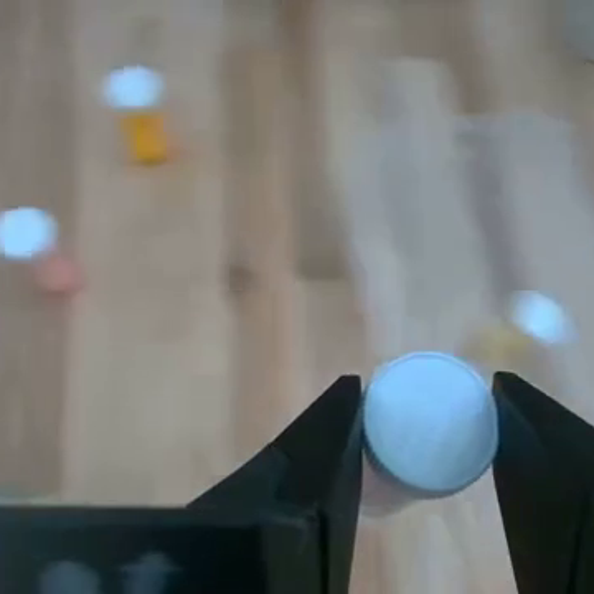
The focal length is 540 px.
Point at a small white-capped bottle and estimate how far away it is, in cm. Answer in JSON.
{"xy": [429, 424], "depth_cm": 9.8}
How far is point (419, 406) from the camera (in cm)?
10.0
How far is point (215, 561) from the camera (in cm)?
4.5
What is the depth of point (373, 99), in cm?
39.8
